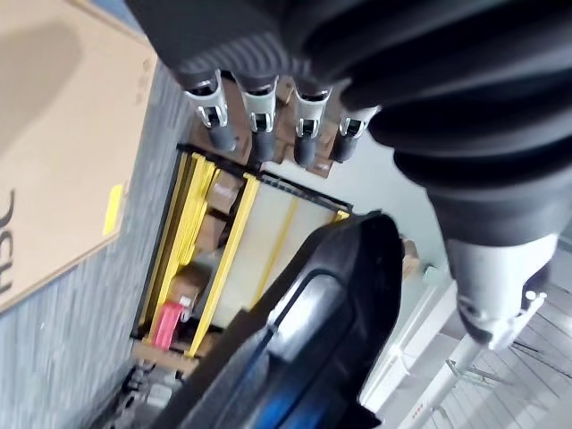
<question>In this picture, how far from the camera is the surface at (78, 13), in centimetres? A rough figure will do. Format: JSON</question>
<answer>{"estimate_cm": 31}</answer>
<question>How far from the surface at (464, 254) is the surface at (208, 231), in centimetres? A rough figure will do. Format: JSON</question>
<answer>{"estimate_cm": 186}</answer>
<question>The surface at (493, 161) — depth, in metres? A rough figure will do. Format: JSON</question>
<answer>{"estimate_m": 0.08}</answer>
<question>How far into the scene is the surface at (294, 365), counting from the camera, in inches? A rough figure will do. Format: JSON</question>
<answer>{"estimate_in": 8}</answer>
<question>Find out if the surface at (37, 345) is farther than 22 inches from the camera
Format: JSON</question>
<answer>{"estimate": true}</answer>
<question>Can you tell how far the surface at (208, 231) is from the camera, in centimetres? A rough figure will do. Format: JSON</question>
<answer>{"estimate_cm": 185}</answer>
